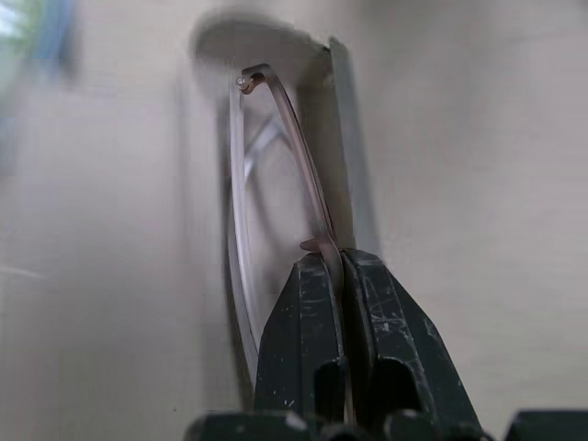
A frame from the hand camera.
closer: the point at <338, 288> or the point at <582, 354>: The point at <338, 288>
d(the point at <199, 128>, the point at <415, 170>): 86 millimetres
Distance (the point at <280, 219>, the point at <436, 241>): 57 millimetres
